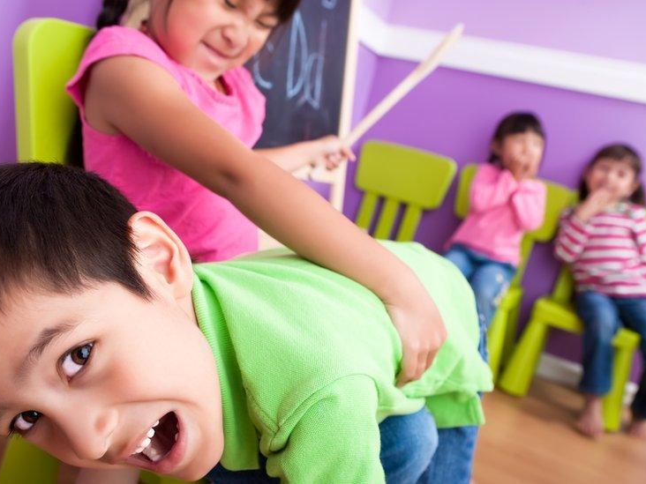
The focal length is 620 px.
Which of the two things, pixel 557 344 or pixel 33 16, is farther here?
pixel 557 344

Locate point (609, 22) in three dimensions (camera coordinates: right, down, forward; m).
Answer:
(0.93, -0.72, 2.06)

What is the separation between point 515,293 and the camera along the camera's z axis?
2025mm

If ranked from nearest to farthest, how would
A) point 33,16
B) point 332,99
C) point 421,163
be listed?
1. point 33,16
2. point 332,99
3. point 421,163

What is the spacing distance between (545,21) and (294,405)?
2007 millimetres

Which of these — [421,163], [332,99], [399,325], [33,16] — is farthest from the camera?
[421,163]

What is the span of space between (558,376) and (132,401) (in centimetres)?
199

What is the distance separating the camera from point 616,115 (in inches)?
80.9

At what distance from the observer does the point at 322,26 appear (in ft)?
4.50

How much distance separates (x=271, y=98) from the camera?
127 centimetres

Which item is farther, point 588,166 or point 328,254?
point 588,166

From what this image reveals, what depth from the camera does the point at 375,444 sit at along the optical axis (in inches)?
19.6

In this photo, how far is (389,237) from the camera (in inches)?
92.7

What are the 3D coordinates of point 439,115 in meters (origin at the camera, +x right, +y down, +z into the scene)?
(0.42, -0.46, 2.29)

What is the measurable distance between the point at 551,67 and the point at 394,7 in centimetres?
63

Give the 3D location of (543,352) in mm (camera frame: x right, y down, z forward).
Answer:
(769, 386, 2202)

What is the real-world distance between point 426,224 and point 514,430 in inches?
36.0

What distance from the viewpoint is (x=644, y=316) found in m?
1.87

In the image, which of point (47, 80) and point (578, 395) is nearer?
point (47, 80)

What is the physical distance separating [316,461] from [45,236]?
10.5 inches

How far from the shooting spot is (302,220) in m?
0.63

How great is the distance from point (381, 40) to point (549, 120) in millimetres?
673

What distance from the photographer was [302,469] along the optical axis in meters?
0.49
